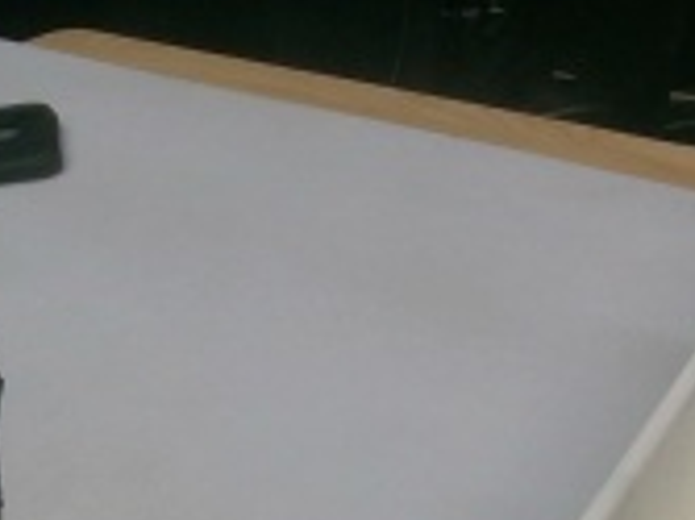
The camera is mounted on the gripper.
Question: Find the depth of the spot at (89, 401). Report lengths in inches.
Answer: around 11.6 in

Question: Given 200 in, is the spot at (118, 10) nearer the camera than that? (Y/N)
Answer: Y

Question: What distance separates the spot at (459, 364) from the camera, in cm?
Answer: around 31.1 cm

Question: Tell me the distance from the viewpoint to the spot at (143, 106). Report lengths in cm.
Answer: around 53.0 cm

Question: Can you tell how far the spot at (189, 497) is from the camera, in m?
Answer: around 0.256 m

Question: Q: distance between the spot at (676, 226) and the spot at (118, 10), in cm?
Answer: around 140.6 cm

